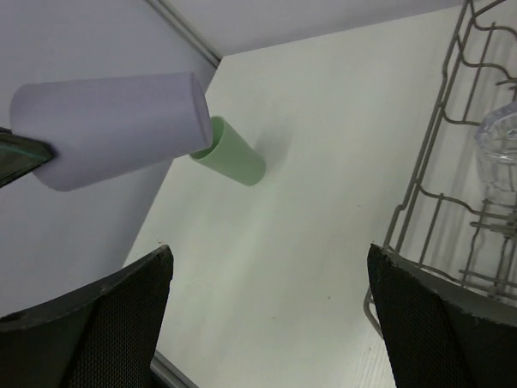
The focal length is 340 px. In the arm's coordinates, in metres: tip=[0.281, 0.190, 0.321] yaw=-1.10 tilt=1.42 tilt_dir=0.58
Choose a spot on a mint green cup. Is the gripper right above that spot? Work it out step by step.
Mint green cup: at (232, 154)
Spot straight below the gripper: (429, 339)
Error right in the picture ≈ -0.224 m
Error up in the picture ≈ 0.298 m
Picture right, in the arm's axes = (cos(yaw), sin(yaw)) = (cos(-1.10), sin(-1.10)) = (0.454, -0.891)
Picture up, in the arm's axes = (-sin(yaw), cos(yaw)) = (0.891, 0.454)
Move = error right × picture right + error up × picture up = -0.224 × (0.454, -0.891) + 0.298 × (0.891, 0.454) = (0.164, 0.335) m
New position = tip + move = (0.281, 0.190) + (0.164, 0.335) = (0.445, 0.525) m
Distance to move = √(0.164² + 0.335²) = 0.373 m
Lined up (within 0.02 m)? 0.373 ≥ 0.02, so no
